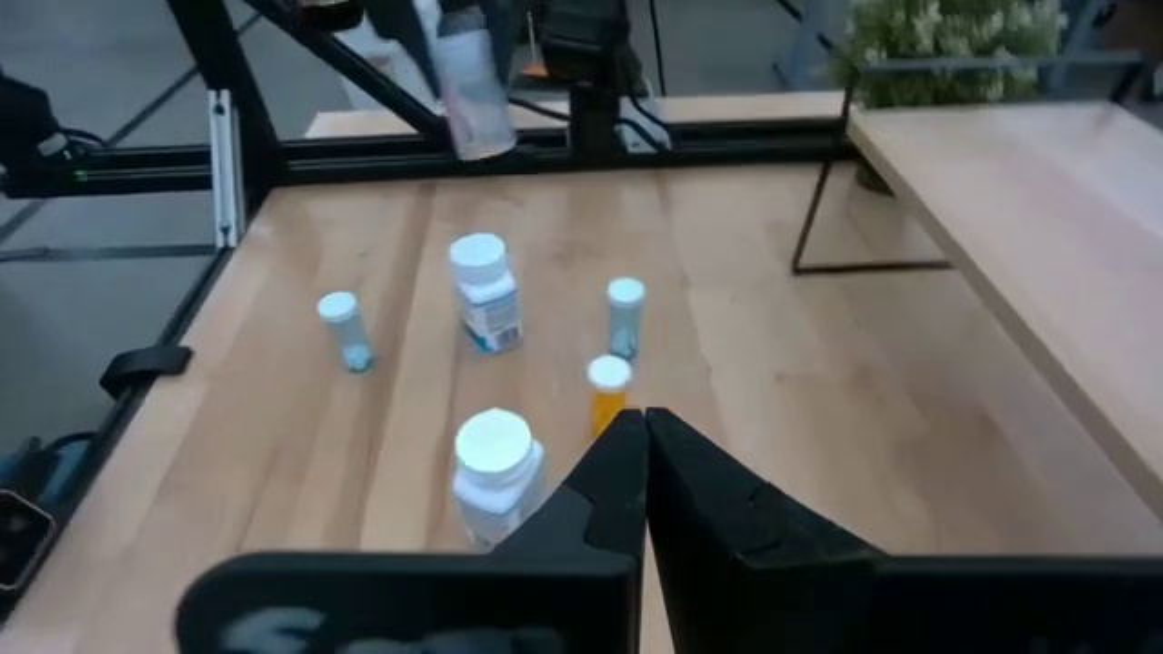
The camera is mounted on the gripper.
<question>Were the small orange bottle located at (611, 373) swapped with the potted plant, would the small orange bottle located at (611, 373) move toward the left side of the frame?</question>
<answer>no</answer>
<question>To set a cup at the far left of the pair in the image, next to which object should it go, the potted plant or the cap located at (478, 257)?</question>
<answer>the cap</answer>
